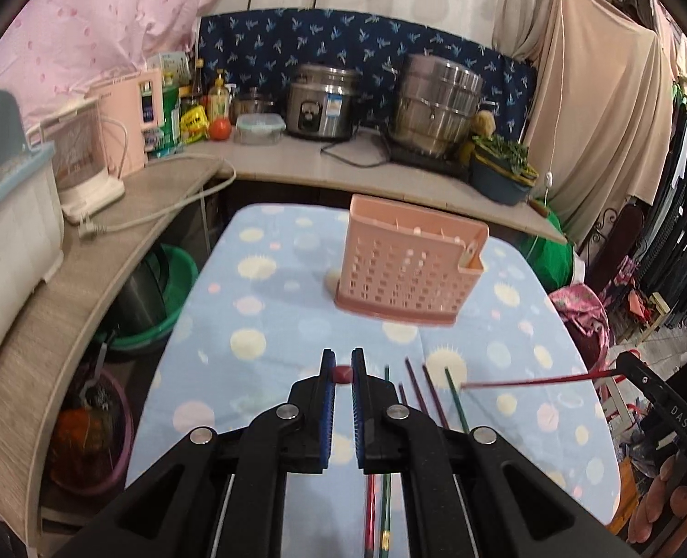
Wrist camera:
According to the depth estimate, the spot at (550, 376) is 34 cm from the camera.
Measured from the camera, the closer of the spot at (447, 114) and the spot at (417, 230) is the spot at (417, 230).
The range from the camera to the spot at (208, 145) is 73 cm.
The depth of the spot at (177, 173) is 51 cm.
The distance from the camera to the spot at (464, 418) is 29 cm.
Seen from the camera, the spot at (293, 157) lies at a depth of 72 cm.
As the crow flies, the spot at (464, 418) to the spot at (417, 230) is 25 cm.
